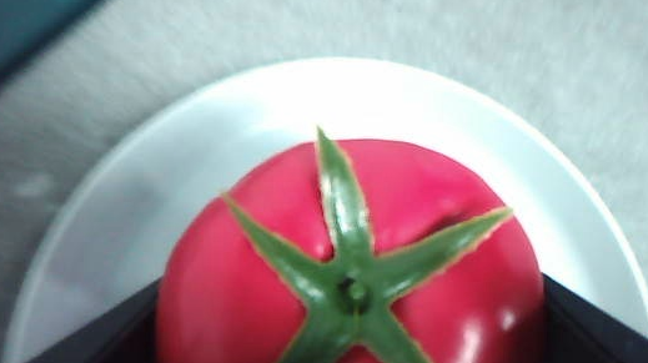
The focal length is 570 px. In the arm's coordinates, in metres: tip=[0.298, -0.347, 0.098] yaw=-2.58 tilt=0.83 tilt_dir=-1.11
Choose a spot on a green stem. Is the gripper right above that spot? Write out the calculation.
Green stem: pixel (355, 291)
Where the gripper would land: (357, 288)
Offset right in the picture ≈ -0.002 m
Offset up in the picture ≈ -0.006 m
Picture right, in the arm's axes = (cos(yaw), sin(yaw)) = (cos(-2.58), sin(-2.58)) = (-0.846, -0.533)
Picture up, in the arm's axes = (-sin(yaw), cos(yaw)) = (0.533, -0.846)
Move = offset right × picture right + offset up × picture up = -0.002 × (-0.846, -0.533) + (-0.006) × (0.533, -0.846) = (-0.002, 0.006) m
Goal = tip + move = (0.298, -0.347) + (-0.002, 0.006) = (0.296, -0.341) m
Distance to move = √((-0.002)² + 0.006²) = 0.006 m
Lined up (within 0.02 m)? 0.006 < 0.02, so yes
